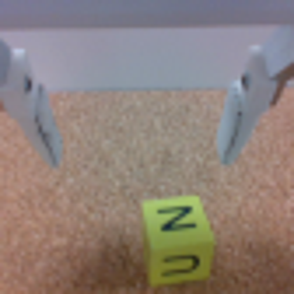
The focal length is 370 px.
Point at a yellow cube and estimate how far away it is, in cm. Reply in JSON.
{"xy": [180, 239], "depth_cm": 19.1}
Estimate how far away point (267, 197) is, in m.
0.26
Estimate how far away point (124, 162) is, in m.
0.29
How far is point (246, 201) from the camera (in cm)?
26.1
